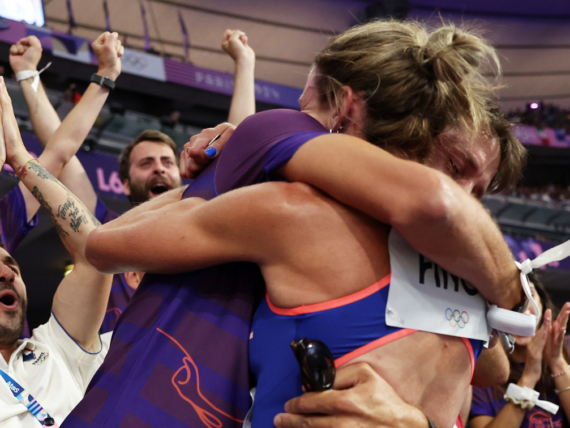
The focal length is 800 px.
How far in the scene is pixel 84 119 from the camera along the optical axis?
260 cm

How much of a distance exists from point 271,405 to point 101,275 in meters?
1.14

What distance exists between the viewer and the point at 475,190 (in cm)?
154

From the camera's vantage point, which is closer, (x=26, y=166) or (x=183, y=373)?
(x=183, y=373)

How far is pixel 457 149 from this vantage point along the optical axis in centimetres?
139

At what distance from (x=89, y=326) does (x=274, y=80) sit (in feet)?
62.1

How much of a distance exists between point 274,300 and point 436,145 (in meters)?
0.39

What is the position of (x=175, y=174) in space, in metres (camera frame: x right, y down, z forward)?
(-0.41, -0.14, 2.93)

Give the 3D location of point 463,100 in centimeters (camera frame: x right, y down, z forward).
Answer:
(28, -18, 135)

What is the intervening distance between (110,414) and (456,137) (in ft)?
2.36

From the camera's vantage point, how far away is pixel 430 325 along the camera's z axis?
1.19 meters

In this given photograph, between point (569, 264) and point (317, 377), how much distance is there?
1645 cm

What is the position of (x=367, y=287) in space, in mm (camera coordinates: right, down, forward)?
(116, 107, 1166)

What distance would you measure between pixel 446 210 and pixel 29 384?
141 cm

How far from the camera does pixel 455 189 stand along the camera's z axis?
1141 millimetres

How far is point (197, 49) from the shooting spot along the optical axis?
19.6 m

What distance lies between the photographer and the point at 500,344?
9.11 feet

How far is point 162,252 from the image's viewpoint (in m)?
1.24

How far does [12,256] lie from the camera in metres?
2.37

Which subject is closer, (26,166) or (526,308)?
(526,308)
